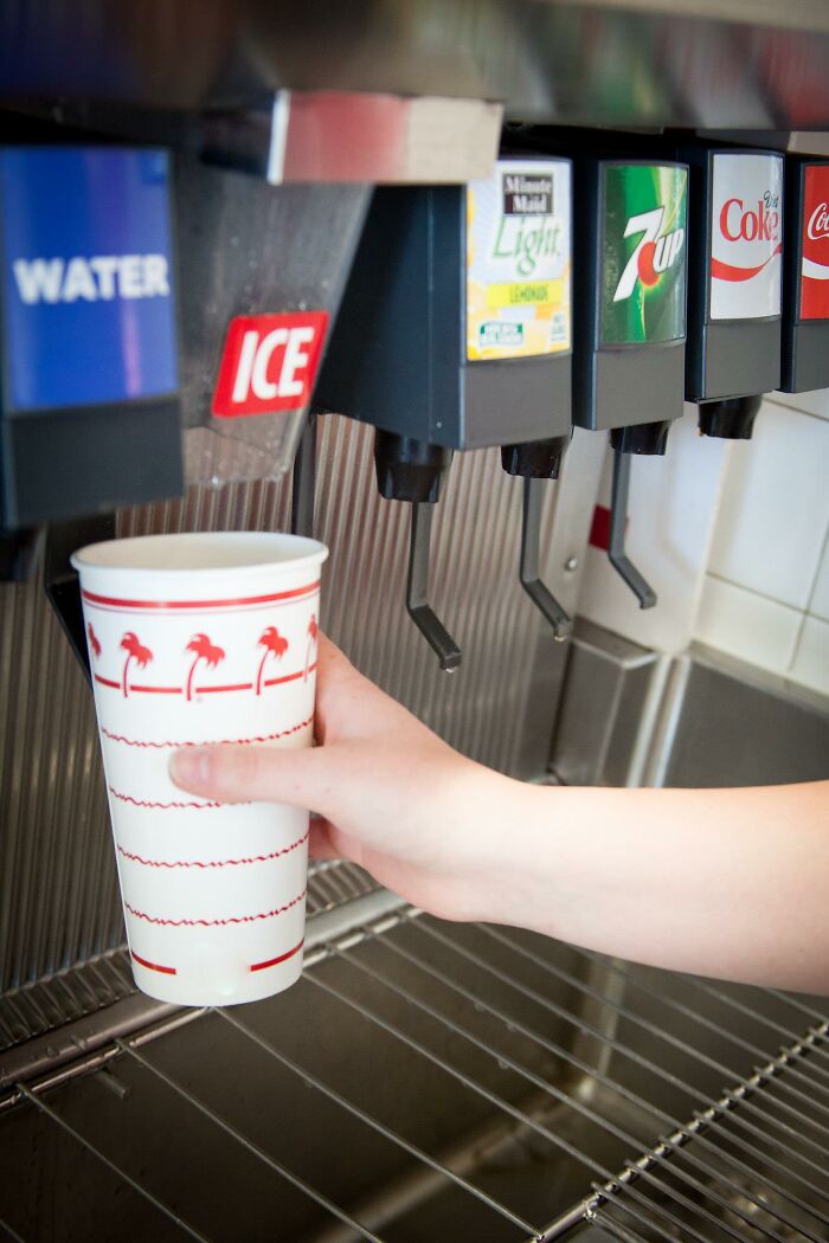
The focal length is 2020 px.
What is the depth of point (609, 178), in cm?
83.2
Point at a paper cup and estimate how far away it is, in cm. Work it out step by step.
Position in the image: (195, 693)
Edges: (195, 536), (214, 1002)
Size in the image = sqrt((214 - 195)^2 + (1002 - 536)^2) = 466 px
Real size: about 19.3 cm
Distance from the camera = focal length * real size / size in the image = 2020 * 19.3 / 466 = 83.7 cm
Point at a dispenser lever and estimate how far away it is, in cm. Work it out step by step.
Position in the image: (422, 591)
Edges: (412, 503), (445, 671)
Size in the image = sqrt((445 - 412)^2 + (671 - 503)^2) = 171 px
Real size: about 8.1 cm
Distance from the camera = focal length * real size / size in the image = 2020 * 8.1 / 171 = 95.7 cm
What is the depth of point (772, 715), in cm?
124.0
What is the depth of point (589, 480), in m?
1.27
